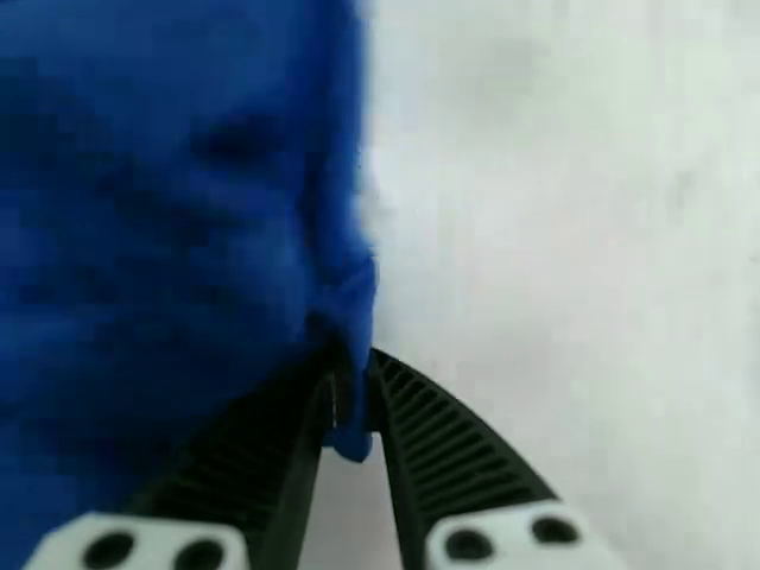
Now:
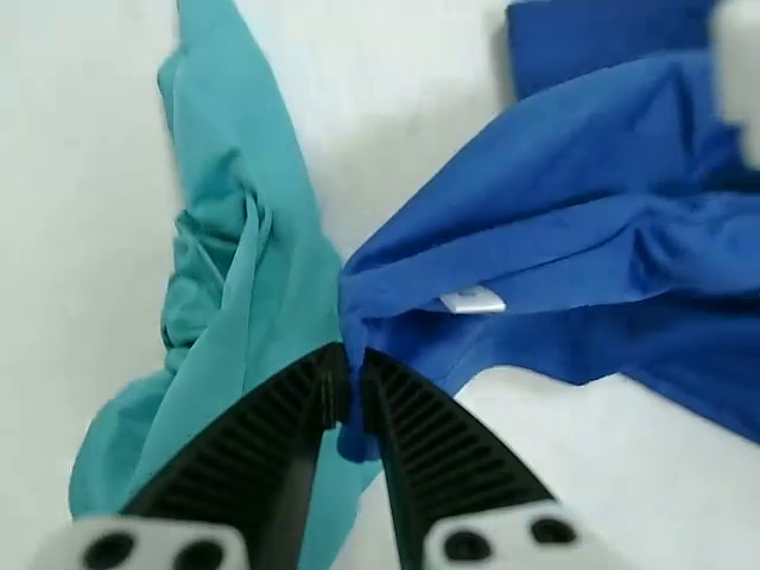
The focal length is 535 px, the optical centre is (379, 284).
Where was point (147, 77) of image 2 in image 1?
out of view
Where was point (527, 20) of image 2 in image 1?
out of view
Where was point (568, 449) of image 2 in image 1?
out of view
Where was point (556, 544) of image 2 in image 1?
on the gripper
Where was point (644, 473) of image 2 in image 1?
out of view
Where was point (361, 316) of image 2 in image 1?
moved
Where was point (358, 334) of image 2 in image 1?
moved
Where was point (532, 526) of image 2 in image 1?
on the gripper
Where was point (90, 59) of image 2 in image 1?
out of view
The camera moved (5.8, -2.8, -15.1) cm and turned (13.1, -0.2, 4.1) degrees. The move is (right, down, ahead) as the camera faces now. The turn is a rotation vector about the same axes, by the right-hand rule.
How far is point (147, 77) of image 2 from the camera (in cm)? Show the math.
Same point in image 1: out of view, so can't triangulate
Estimated depth ~ 28.3 cm
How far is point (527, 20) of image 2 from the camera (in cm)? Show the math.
Same point in image 1: out of view, so can't triangulate
Estimated depth ~ 22.3 cm
